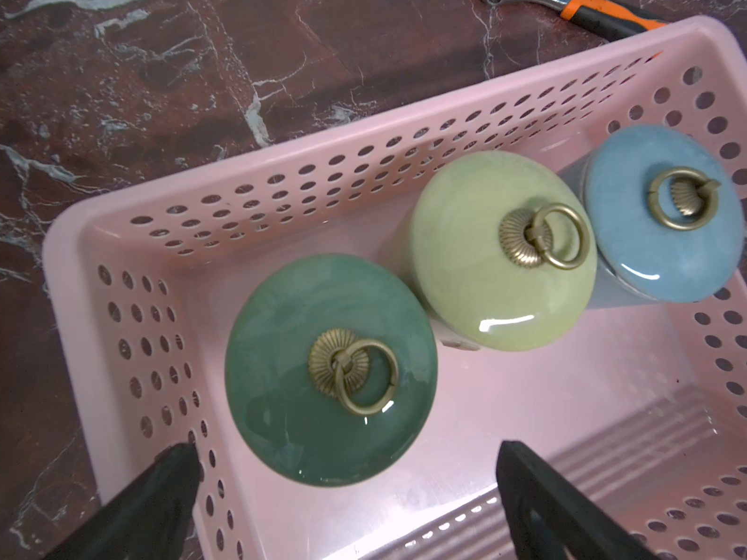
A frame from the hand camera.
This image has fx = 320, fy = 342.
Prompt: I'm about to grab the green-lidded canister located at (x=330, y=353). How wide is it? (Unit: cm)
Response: ~7.8 centimeters.

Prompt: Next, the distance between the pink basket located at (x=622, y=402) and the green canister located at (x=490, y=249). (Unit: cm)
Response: ~18.9 centimeters.

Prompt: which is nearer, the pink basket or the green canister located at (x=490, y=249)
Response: The green canister.

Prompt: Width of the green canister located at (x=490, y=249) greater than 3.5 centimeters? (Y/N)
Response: Y.

